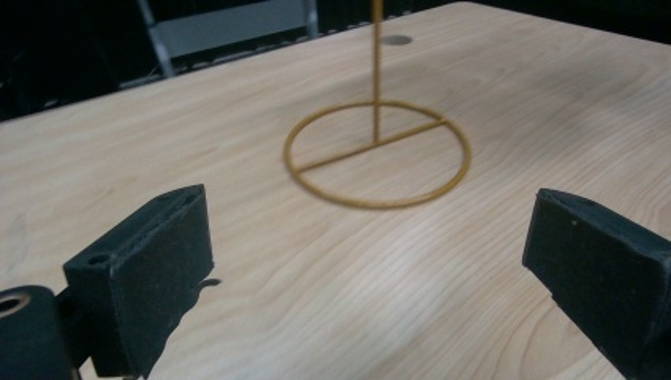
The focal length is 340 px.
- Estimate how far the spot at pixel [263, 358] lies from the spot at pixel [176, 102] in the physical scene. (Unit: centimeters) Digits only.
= 32.5
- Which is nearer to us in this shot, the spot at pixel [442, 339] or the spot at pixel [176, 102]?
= spot at pixel [442, 339]
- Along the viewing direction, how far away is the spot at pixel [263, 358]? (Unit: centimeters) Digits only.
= 17.2
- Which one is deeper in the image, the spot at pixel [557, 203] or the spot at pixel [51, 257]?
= spot at pixel [51, 257]
